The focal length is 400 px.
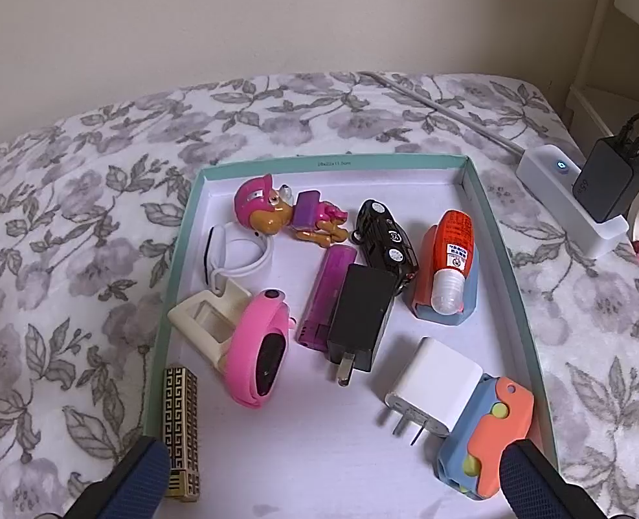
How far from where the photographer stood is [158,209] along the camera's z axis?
0.350 meters

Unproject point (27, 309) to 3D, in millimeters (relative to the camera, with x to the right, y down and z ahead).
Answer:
(-272, 34, 296)

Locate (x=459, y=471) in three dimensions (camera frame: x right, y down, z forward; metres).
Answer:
(0.075, 0.110, 0.180)

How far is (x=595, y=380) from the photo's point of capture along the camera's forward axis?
22.2 cm

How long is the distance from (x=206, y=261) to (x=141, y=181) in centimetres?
17.1

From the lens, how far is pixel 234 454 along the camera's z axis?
0.213 metres

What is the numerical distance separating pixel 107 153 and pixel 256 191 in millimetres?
281

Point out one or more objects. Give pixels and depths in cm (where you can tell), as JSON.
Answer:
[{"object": "pink band", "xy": [260, 350]}, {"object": "cream clip", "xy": [205, 324], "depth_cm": 23.8}, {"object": "shallow teal-rimmed tray", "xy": [509, 282], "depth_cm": 24.8}, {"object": "gold-patterned bar", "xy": [182, 431], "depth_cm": 20.3}, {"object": "white charger", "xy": [432, 386], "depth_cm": 20.3}, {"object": "pink dog toy", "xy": [260, 208], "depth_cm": 26.5}]

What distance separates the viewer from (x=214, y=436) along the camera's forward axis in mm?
220

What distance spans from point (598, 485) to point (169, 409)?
278mm

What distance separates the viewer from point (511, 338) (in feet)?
0.787

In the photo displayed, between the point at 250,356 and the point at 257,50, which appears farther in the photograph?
the point at 257,50

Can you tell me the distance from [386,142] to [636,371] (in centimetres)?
30.7

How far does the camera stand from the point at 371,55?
48.8 cm

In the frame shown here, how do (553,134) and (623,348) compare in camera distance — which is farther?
(553,134)

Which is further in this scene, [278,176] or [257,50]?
[257,50]

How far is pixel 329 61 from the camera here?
0.493 metres

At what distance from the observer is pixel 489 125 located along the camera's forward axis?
40.6cm
